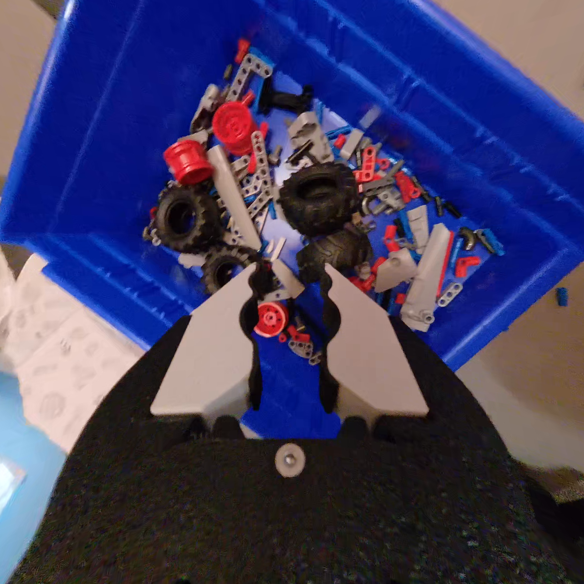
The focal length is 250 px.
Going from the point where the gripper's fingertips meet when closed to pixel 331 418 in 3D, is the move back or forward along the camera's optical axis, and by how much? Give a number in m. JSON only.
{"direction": "forward", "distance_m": 0.039}

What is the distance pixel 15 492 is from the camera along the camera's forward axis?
319mm

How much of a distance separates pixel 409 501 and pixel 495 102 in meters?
0.15

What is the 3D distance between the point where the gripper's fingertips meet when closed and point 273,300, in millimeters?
81

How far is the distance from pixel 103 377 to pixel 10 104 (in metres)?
0.27

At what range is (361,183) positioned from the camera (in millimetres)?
194

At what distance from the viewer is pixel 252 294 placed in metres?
0.10

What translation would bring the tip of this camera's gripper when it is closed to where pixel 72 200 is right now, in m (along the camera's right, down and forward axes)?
(-0.147, -0.047, 0.012)

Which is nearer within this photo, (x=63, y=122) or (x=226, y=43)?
(x=63, y=122)

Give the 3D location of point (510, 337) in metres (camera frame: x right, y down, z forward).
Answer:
(0.191, 0.040, 0.214)

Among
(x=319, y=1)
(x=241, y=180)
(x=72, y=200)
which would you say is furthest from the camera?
(x=241, y=180)

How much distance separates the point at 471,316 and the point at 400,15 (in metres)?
0.18

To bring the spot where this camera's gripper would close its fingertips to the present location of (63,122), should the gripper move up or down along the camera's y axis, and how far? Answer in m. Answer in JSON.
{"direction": "up", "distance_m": 0.079}

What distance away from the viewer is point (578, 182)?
11.3cm

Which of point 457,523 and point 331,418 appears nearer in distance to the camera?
point 457,523

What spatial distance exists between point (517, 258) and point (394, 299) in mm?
88

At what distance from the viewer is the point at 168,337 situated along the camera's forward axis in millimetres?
85

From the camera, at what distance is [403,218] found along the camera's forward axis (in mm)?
198

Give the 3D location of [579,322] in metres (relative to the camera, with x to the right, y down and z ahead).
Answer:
(0.240, 0.025, 0.204)

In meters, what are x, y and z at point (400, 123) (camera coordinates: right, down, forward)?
(0.068, -0.105, 0.153)

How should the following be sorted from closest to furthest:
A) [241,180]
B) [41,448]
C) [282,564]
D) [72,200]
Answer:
[282,564]
[72,200]
[241,180]
[41,448]

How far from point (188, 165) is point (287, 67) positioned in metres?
0.10

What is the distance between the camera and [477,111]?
0.12 metres

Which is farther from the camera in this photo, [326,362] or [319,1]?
[319,1]

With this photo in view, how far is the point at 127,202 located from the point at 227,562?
0.770ft

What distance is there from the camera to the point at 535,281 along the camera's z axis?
15.7 centimetres

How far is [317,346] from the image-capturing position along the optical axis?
240 millimetres
